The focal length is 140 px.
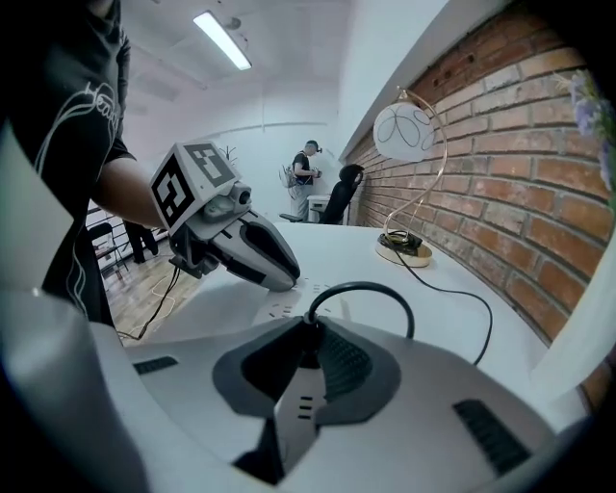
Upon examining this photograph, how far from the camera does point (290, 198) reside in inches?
109.52

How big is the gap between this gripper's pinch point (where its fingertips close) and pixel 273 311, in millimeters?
53

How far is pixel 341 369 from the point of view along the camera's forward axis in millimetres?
69

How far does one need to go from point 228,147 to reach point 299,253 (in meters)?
3.364

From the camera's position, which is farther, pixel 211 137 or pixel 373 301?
pixel 211 137

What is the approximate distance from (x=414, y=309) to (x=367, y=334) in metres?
0.167

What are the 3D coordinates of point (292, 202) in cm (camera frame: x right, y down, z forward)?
(-34.9, -85.3, 274.3)

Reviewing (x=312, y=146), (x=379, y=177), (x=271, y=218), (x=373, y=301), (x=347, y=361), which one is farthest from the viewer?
(x=271, y=218)

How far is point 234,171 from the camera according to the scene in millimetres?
162

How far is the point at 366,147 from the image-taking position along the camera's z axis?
1.225m

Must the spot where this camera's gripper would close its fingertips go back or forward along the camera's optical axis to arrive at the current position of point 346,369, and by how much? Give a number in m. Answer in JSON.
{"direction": "back", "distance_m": 0.042}

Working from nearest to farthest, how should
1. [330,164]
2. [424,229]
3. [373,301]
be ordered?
[373,301]
[424,229]
[330,164]

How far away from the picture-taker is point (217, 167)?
132 mm

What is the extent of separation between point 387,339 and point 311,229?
1.630 ft

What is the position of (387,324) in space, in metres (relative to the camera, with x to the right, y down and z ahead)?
(0.099, 0.100, 0.160)

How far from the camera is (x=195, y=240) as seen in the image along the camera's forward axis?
5.18 inches

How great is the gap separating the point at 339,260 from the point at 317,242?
122mm

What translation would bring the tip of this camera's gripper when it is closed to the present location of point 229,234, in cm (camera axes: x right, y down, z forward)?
(-8.1, -6.6, 4.0)

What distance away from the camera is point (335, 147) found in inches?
93.20

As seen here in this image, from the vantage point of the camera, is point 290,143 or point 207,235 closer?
point 207,235

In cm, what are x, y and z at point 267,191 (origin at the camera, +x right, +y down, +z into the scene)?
(-86.0, -111.0, 274.1)

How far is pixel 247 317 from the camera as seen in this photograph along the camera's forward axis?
0.167m

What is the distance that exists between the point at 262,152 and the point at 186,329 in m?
3.132

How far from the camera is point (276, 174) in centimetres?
262.3

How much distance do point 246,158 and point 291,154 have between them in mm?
908

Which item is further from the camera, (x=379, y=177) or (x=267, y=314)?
(x=379, y=177)

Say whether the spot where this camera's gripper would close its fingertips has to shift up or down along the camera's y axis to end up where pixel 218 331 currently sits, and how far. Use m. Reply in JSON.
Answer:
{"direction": "down", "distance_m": 0.047}
